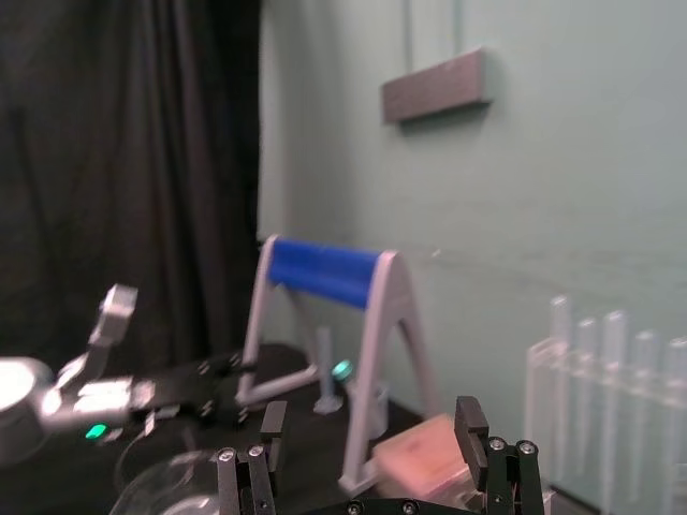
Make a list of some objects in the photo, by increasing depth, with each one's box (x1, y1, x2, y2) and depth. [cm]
clear glass bowl: [109, 451, 219, 515]; 36.4 cm
clear test tube: [599, 311, 627, 515]; 36.6 cm
clear test tube: [576, 318, 597, 474]; 38.3 cm
clear test tube: [551, 296, 571, 482]; 39.3 cm
pink box: [374, 414, 474, 505]; 45.6 cm
white stand with blue cover: [236, 236, 439, 496]; 48.0 cm
gray wall box: [382, 49, 491, 123]; 76.5 cm
black curtain: [0, 0, 260, 372]; 114.1 cm

